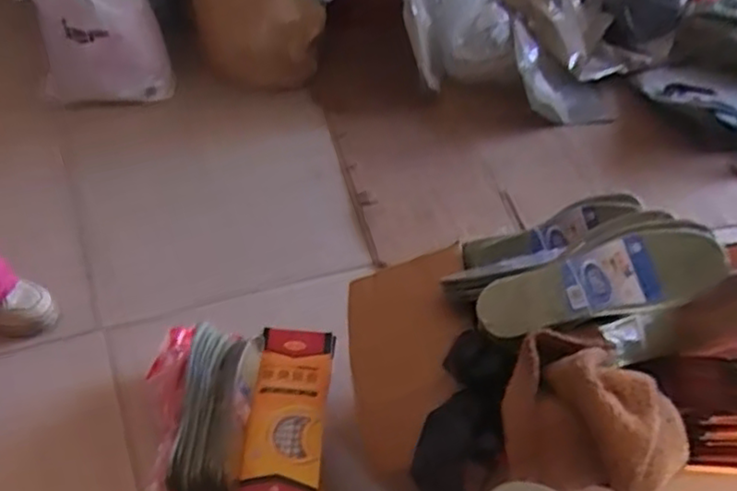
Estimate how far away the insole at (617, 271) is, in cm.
68.8
